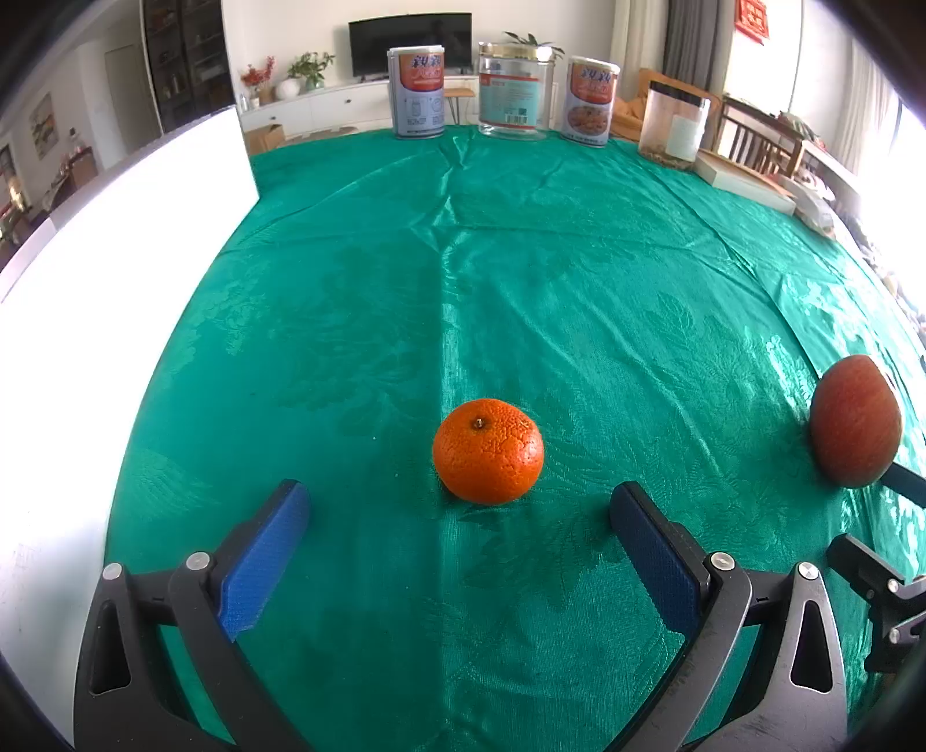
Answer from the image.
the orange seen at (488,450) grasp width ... 3.3 cm.
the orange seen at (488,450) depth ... 9.8 cm.
